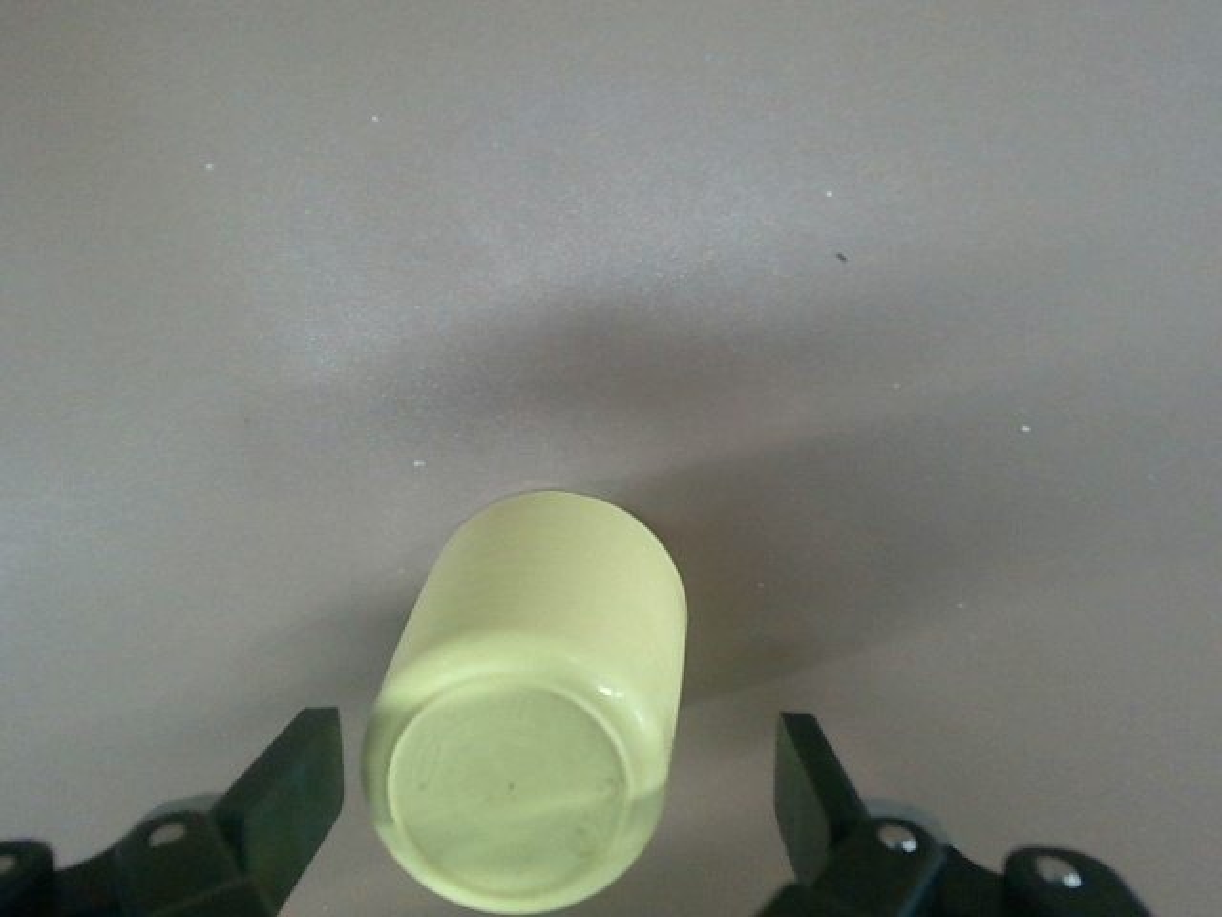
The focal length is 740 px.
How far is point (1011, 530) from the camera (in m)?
0.205
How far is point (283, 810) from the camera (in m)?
0.123
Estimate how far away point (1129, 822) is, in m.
0.219
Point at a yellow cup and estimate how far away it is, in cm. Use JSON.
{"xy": [520, 740], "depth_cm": 12.9}
